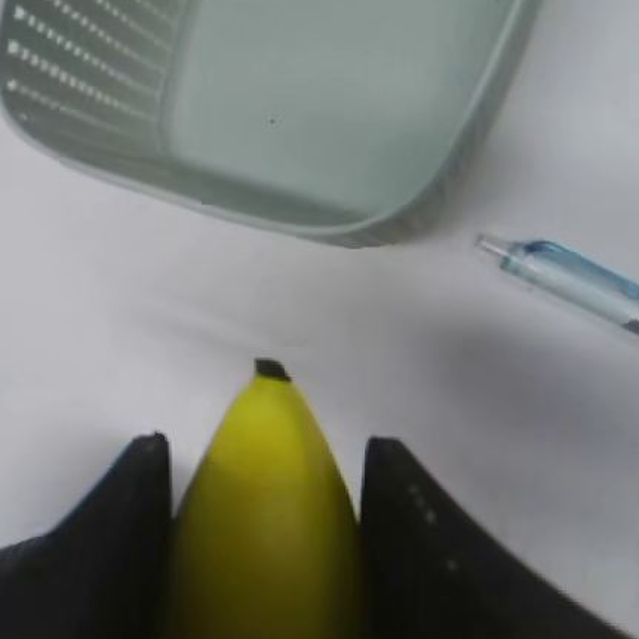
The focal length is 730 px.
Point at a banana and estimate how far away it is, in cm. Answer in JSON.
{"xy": [264, 596], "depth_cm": 10.0}
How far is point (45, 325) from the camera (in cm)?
31.0
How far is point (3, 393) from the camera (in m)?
0.313
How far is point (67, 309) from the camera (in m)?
0.307
